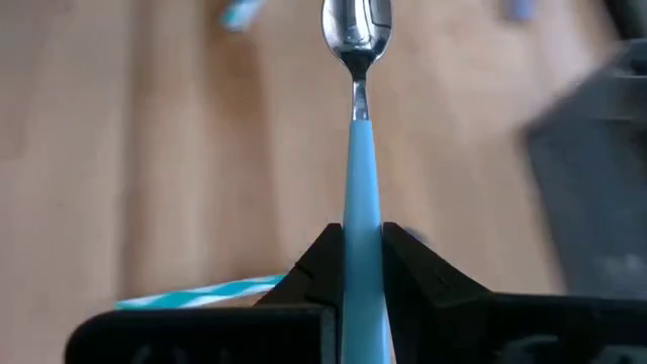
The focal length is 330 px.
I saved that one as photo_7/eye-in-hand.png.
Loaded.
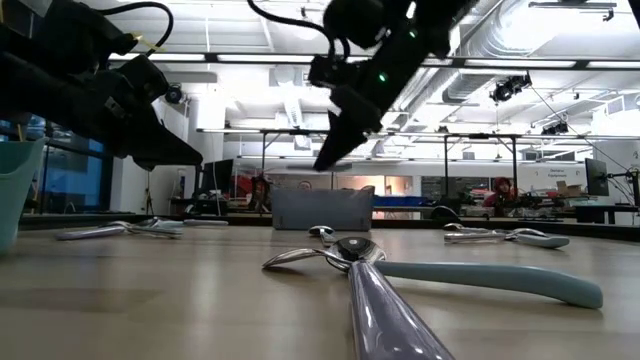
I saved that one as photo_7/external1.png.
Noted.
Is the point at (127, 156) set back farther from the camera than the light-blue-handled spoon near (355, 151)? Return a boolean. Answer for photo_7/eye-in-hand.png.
True
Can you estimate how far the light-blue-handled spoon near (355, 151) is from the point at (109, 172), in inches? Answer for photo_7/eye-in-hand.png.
6.1
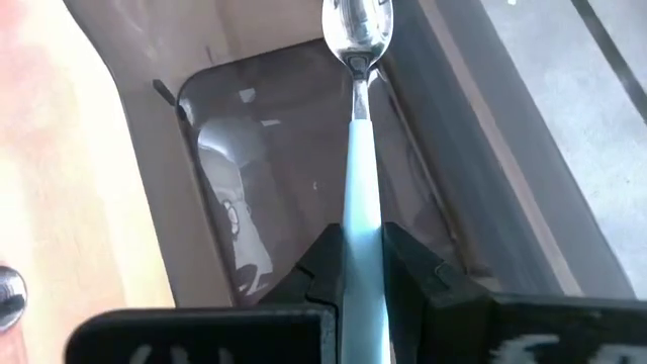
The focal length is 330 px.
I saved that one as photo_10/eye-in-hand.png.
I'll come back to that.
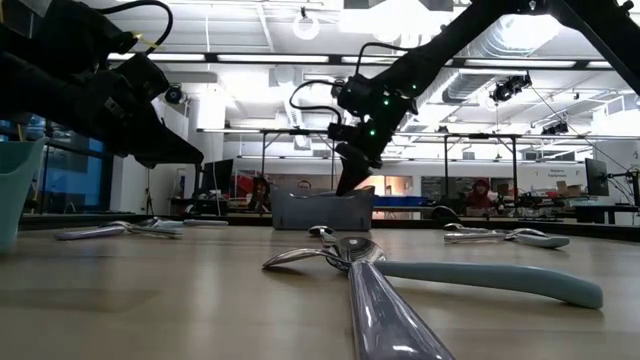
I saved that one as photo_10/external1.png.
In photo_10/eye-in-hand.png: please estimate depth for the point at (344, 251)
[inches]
3.6
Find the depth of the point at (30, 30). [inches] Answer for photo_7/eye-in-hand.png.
7.8
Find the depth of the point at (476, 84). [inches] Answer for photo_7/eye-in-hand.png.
10.3
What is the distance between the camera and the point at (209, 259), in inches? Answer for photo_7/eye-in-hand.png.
7.3
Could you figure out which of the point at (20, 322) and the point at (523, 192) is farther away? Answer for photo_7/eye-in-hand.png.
point at (523, 192)
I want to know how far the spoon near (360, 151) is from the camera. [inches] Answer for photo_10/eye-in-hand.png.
4.5
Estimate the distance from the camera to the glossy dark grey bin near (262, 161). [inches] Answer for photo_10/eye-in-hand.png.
7.3
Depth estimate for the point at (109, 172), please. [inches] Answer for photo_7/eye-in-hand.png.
7.3
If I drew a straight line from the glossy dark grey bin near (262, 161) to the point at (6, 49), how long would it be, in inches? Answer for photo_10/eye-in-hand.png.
6.3
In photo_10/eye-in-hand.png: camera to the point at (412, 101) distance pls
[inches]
7.8
